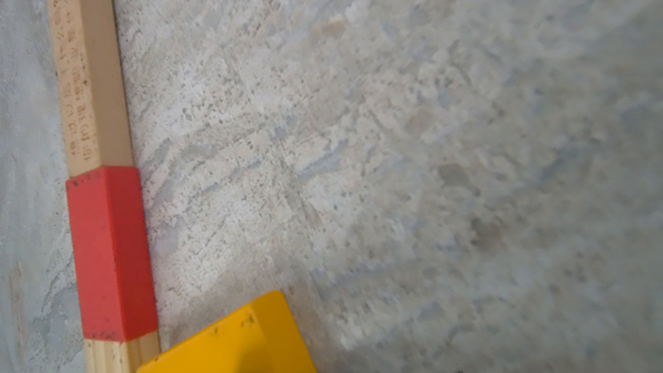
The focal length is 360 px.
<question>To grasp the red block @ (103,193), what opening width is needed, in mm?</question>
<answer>about 30 mm</answer>
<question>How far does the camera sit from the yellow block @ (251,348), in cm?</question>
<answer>about 9.2 cm</answer>
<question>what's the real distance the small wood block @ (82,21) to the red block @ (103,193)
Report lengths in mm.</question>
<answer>about 62 mm</answer>
